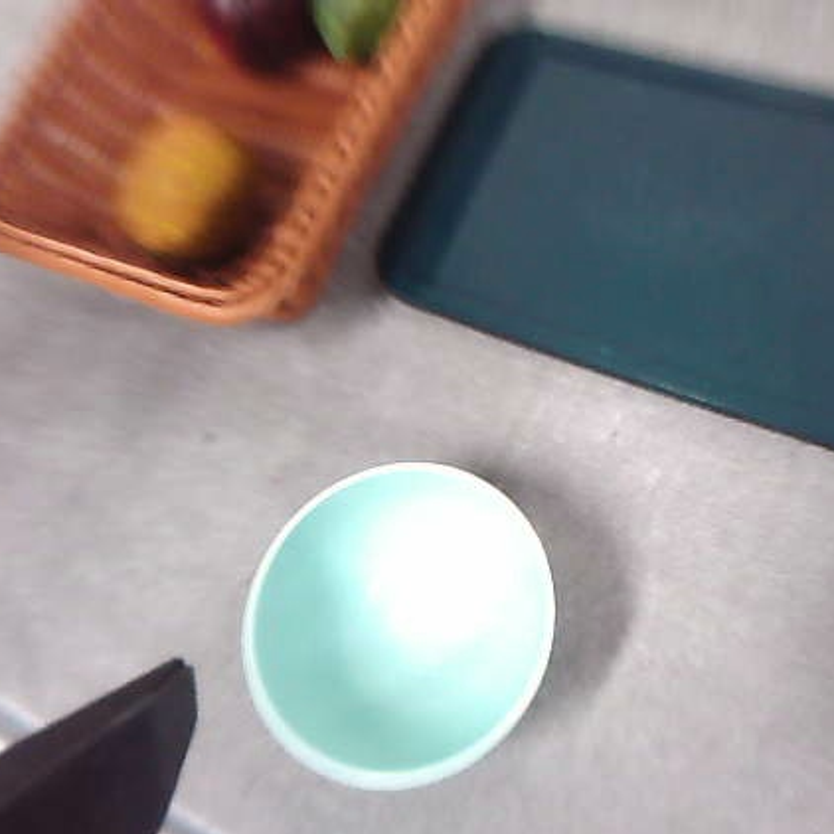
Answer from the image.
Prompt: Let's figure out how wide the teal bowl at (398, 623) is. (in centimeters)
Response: 11.9

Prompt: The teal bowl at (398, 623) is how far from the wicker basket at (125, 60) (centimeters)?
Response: 33.5

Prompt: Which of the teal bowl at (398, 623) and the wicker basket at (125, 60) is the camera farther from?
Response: wicker basket

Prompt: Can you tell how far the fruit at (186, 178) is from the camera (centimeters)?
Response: 42.1

